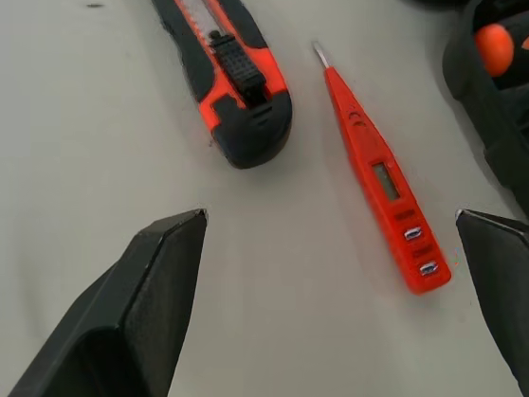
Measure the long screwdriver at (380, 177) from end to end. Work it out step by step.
Physical span ≈ 12.2 cm
Edges: (316, 41), (434, 289)
Span in pixels = √((434 - 316)² + (289 - 41)²) = 275 px
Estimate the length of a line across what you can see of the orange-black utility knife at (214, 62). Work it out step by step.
Physical span ≈ 3.7 cm
Edges: (186, 75), (264, 41)
Span in pixels = √((264 - 186)² + (75 - 41)²) = 85 px
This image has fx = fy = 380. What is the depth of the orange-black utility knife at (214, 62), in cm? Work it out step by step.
Depth = focal length × physical span / span in pixels = 380 × 3.7 / 85 = 16.5 cm
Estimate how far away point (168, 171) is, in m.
0.155
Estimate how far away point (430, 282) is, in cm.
14.5
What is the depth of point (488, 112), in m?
0.151
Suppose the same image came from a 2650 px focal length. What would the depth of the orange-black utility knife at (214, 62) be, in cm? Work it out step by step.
Depth = focal length × physical span / span in pixels = 2650 × 3.7 / 85 = 115.4 cm
